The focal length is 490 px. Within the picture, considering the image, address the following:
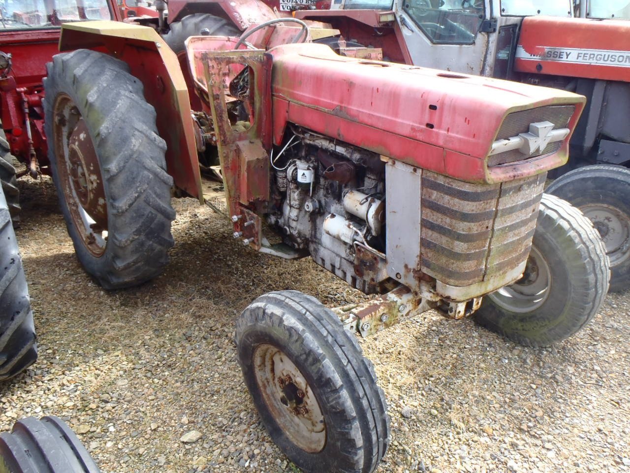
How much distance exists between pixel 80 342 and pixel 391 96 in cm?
199

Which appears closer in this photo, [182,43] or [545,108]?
[545,108]

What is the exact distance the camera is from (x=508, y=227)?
1.93 meters

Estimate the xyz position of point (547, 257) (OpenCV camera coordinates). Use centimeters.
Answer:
(119, 11, 253)

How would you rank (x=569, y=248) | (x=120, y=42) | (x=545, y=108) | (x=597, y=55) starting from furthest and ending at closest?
1. (x=597, y=55)
2. (x=120, y=42)
3. (x=569, y=248)
4. (x=545, y=108)

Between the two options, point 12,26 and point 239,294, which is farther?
point 12,26

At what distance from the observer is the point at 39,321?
8.91ft

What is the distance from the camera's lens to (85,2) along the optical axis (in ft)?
13.1

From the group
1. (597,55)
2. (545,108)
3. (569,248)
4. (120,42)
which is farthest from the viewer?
(597,55)

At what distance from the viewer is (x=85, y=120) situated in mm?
2574

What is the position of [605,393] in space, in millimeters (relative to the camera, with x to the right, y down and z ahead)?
(1457, 786, 2477)

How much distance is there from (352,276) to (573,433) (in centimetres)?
121

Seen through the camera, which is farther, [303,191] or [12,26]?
[12,26]

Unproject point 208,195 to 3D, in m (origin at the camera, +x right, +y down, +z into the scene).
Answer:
(-0.69, -0.26, 3.21)

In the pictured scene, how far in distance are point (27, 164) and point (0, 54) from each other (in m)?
0.84

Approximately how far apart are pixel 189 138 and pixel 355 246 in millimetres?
1142

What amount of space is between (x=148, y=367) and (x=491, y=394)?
5.54ft

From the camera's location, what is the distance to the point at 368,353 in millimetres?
2619

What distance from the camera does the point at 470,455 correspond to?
2082 mm

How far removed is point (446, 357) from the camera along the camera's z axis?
262 centimetres

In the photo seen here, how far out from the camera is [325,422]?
1778mm

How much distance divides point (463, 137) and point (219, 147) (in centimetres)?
131

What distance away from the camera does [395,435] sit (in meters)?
2.14
